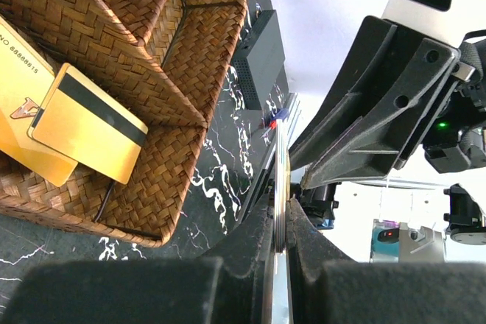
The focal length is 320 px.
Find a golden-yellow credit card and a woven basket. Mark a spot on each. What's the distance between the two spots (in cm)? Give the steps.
Golden-yellow credit card: at (85, 126), depth: about 21.8 cm
Woven basket: at (146, 34), depth: about 19.9 cm
Gap in the image plane: about 7.5 cm
Depth gap = 21.8 - 19.9 = 1.9 cm
Distance = sqrt(gap in the image plane^2 + depth gap^2) = sqrt(7.5^2 + 1.9^2) = 7.7 cm
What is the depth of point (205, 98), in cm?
29.1
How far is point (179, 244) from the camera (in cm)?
38.4
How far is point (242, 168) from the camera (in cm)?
54.2
